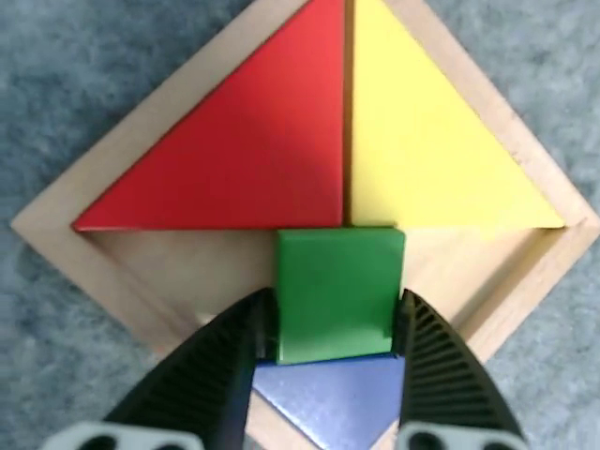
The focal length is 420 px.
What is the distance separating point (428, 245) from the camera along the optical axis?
130mm

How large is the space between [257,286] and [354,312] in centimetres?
2.8

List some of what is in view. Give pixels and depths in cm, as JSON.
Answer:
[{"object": "large yellow triangle", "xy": [422, 151], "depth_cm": 12.2}, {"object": "large red triangle", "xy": [254, 159], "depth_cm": 11.1}, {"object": "square wooden tray", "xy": [85, 254], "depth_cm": 10.9}, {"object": "green square", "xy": [339, 293], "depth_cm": 11.1}]

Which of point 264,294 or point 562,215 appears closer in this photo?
point 264,294

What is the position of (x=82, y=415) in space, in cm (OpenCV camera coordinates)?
(-6.2, 5.2, 11.5)

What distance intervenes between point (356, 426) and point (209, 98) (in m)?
0.102

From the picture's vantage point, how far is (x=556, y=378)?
0.473ft

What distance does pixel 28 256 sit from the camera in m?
0.109

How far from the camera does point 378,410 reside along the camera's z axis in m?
0.127

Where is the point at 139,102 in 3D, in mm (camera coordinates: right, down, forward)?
(-45, -33, 113)

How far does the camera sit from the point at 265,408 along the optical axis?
0.120m

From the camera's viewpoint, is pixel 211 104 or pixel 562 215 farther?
pixel 562 215

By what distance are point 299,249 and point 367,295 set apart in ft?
0.075

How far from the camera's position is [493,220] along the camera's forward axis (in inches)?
5.07

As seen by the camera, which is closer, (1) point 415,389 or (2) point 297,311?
(1) point 415,389

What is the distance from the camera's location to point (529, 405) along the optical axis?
0.143 meters

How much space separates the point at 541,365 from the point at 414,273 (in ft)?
0.188

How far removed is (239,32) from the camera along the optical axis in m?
0.110
